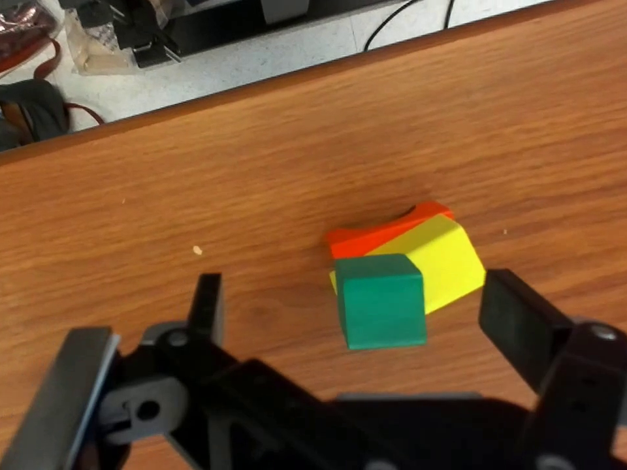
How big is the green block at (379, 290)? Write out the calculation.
True size: about 3.5 cm
Edges: (377, 255), (384, 347)
Size in the image = sqrt((384 - 377)^2 + (347 - 255)^2) = 92 px
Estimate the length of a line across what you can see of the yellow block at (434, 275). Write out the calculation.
True size: about 3.5 cm
Edges: (409, 230), (449, 303)
Size in the image = sqrt((449 - 409)^2 + (303 - 230)^2) = 83 px
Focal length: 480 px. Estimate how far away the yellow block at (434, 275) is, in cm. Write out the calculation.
Depth = focal length * true size / size in the image = 480 * 3.5 / 83 = 20.2 cm
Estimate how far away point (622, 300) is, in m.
0.263
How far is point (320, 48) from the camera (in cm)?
94.2
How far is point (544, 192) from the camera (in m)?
0.250
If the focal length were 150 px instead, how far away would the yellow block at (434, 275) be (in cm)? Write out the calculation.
Depth = focal length * true size / size in the image = 150 * 3.5 / 83 = 6.3 cm
